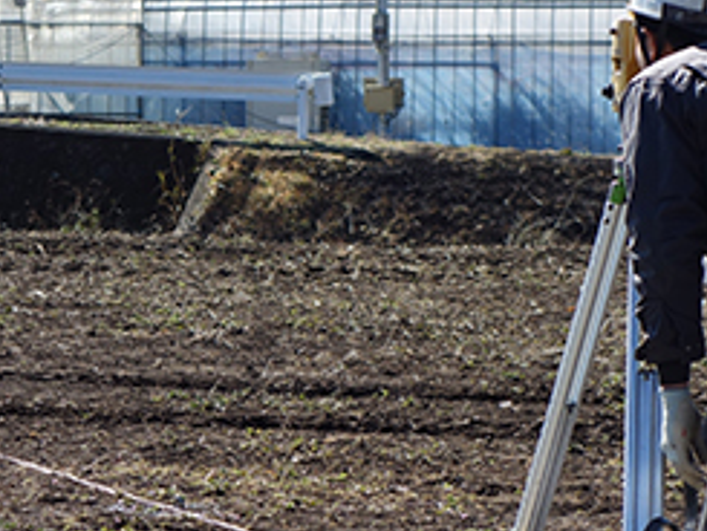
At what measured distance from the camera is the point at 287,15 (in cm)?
3131

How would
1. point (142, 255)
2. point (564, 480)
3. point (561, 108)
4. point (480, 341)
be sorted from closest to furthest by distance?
point (564, 480) → point (480, 341) → point (142, 255) → point (561, 108)

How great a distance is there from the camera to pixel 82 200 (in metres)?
18.2

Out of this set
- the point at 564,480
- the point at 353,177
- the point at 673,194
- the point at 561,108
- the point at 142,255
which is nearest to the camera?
the point at 673,194

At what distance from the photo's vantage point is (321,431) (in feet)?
29.8

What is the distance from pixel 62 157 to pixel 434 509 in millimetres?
11837

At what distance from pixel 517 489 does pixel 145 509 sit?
65.9 inches

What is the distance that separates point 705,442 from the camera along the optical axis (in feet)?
17.0

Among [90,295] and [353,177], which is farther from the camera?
[353,177]

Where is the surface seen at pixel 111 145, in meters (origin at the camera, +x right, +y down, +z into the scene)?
(-2.47, -1.22, 18.90)

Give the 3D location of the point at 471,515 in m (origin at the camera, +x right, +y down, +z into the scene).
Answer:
(0.47, 0.99, 7.42)

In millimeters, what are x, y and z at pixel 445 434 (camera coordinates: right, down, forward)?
(452, 829, 9153)

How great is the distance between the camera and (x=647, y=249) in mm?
4706

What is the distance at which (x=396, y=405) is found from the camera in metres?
9.68

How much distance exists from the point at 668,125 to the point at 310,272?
974cm

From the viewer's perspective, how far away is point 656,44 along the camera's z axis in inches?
200

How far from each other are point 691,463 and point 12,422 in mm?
4888

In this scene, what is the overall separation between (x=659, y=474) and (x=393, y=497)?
9.08 ft

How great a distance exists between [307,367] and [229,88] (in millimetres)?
10028

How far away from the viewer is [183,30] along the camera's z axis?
31695 mm

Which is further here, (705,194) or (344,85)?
(344,85)

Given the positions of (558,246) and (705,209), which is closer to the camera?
(705,209)

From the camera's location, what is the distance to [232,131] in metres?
20.5
